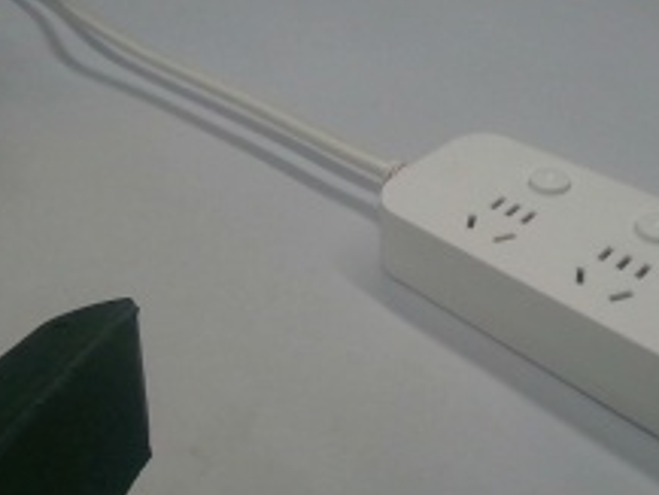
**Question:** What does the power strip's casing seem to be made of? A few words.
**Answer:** Smooth, hard plastic

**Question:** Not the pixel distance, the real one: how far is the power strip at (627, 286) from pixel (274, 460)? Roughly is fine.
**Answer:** ~115 mm

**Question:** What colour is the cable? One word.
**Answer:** White

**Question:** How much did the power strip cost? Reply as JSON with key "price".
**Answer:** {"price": "can't tell from the photo"}

